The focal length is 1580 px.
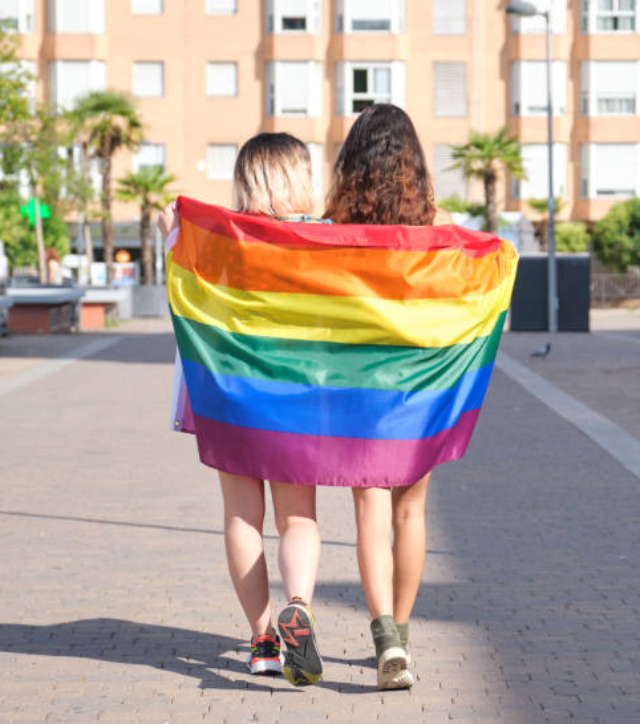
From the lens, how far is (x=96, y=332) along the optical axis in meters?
36.7

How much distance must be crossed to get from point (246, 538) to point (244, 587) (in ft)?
0.52

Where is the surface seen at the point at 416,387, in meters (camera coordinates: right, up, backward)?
(0.30, -0.08, -4.89)

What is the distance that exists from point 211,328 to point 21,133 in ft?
114

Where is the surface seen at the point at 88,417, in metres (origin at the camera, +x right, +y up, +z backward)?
(-2.14, -0.52, -14.58)

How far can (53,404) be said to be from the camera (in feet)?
52.9

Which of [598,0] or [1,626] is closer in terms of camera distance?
[1,626]

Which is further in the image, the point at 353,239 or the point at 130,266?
the point at 130,266

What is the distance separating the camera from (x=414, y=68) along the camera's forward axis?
210 feet

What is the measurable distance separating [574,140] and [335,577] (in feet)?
198

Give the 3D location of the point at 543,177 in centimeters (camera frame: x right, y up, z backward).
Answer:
(904, 746, -6374)

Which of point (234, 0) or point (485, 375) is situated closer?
point (485, 375)

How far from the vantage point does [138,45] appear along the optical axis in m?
62.9

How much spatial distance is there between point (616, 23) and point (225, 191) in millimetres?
17354

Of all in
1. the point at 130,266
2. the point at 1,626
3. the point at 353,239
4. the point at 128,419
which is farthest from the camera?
the point at 130,266

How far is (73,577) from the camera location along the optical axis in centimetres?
670

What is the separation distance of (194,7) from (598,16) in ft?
53.6

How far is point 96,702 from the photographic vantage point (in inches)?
183

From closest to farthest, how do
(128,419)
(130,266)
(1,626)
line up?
(1,626)
(128,419)
(130,266)

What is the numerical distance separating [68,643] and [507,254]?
2.01m

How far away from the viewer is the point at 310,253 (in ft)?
16.0

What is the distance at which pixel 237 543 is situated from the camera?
499cm

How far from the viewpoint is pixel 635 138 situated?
64647 millimetres
